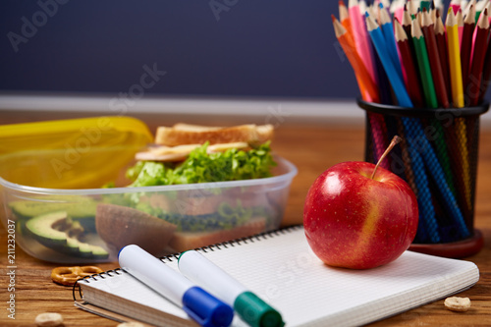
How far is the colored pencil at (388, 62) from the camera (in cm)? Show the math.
Opposite edges: (366, 12), (407, 107)
True size across the line of sight ≈ 6.9 cm
Apparent size = √((407 − 366)² + (107 − 12)²) = 103 px
Focal length ≈ 1270 px
Depth = focal length × true size / apparent size = 1270 × 6.9 / 103 = 85.1 cm
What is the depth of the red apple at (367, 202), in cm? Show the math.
Opposite edges: (393, 137), (393, 261)
True size across the line of sight ≈ 7.9 cm
Apparent size = 261 − 137 = 124 px
Depth = focal length × true size / apparent size = 1270 × 7.9 / 124 = 80.9 cm
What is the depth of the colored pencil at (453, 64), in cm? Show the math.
Opposite edges: (450, 8), (458, 107)
True size across the line of sight ≈ 6.7 cm
Apparent size = √((458 − 450)² + (107 − 8)²) = 99 px
Depth = focal length × true size / apparent size = 1270 × 6.7 / 99 = 85.9 cm
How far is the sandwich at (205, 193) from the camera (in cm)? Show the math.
Opposite edges: (96, 207), (290, 168)
True size across the line of sight ≈ 14.1 cm
Apparent size = √((290 − 96)² + (207 − 168)²) = 198 px
Depth = focal length × true size / apparent size = 1270 × 14.1 / 198 = 90.4 cm
